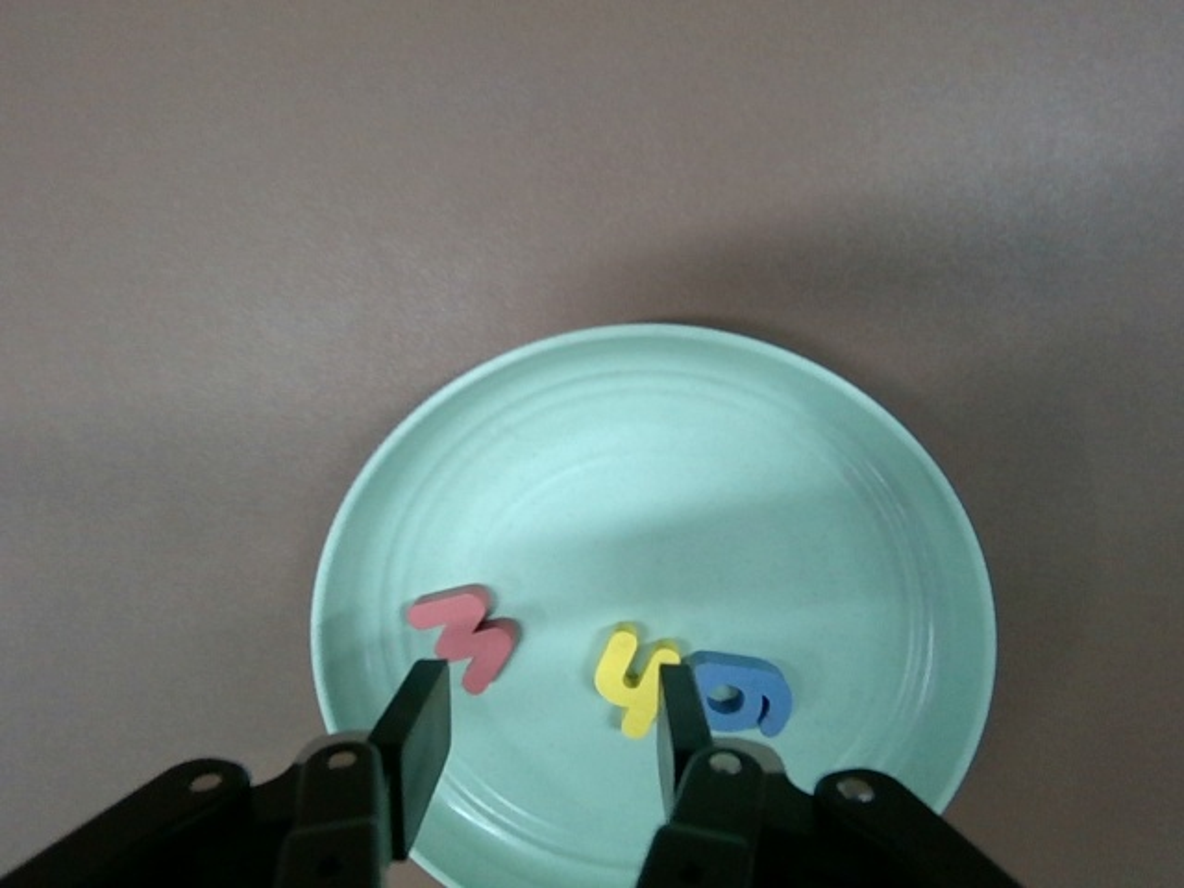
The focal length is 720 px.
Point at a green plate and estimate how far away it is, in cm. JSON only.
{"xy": [685, 481], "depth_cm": 22.1}
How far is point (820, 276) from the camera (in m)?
0.212
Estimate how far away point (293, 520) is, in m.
0.235
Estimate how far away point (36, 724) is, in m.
0.255
